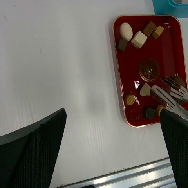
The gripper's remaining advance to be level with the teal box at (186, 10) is 0.28 meters.
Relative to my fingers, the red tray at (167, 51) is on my right.
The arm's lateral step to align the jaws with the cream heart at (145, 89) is 0.07 meters right.
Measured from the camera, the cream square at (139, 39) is 0.33 meters away.
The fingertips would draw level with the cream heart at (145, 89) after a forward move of 0.15 meters.
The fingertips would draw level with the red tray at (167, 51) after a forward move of 0.23 meters.
